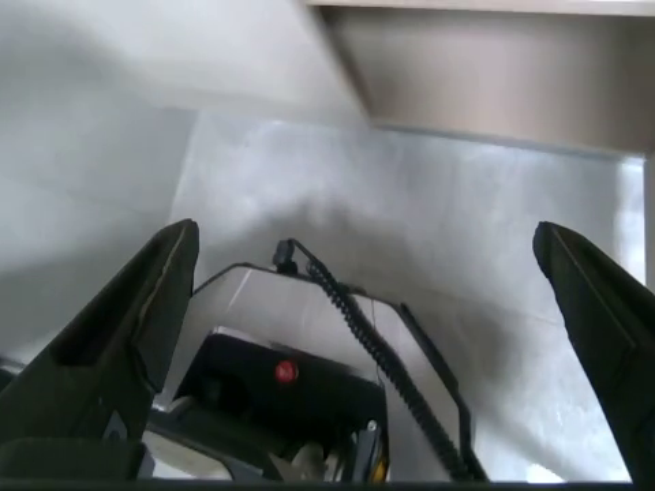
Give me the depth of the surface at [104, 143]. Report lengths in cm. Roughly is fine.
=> Approximately 78 cm.
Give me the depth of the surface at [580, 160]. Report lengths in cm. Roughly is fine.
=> The surface at [580, 160] sits about 69 cm away.
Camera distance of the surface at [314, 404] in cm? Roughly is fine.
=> I'd estimate 54 cm.
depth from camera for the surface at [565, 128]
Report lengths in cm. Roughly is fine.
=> Around 58 cm.
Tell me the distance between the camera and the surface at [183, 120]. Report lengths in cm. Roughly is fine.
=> Approximately 92 cm.
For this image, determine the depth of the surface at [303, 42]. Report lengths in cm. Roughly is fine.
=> About 45 cm from the camera.
